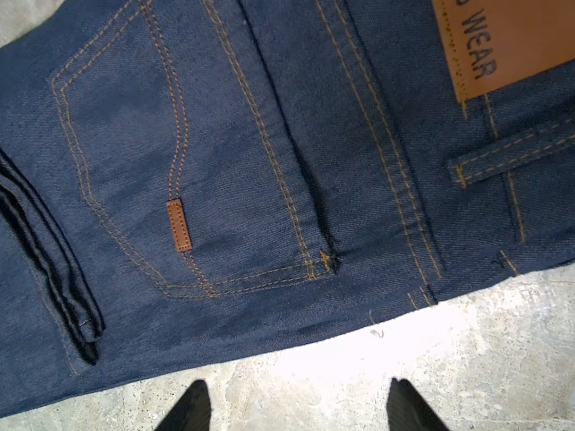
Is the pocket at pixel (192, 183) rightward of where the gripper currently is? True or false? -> False
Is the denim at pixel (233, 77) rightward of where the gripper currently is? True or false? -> False
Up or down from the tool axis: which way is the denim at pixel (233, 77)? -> Up
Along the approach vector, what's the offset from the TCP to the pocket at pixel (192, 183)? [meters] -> 0.112 m
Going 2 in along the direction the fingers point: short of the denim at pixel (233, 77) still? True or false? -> True
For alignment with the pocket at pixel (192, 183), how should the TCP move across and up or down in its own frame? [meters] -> 0.059 m to the left and 0.021 m up
